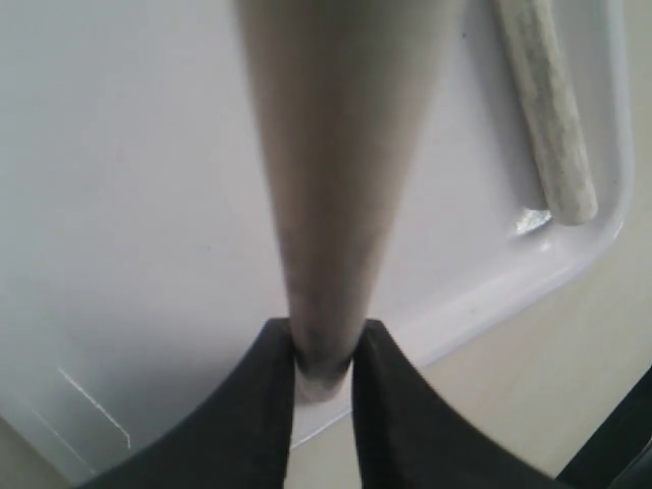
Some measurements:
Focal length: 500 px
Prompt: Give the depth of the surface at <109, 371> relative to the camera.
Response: 0.136 metres

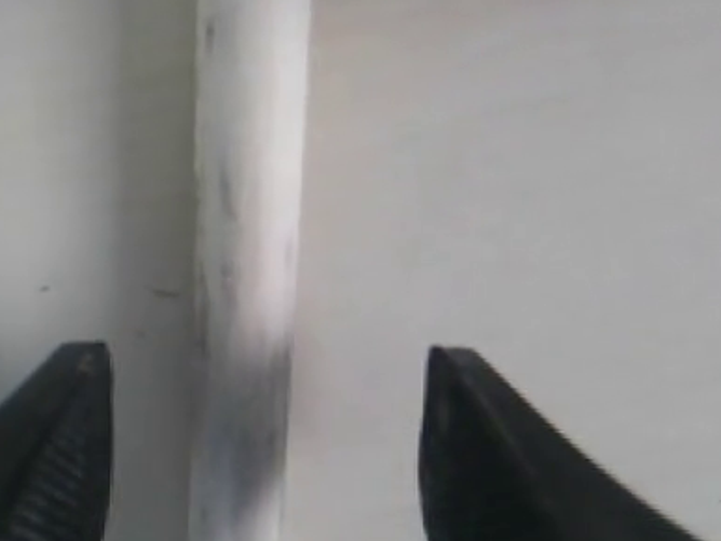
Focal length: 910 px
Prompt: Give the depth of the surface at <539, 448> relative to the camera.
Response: 0.095 metres

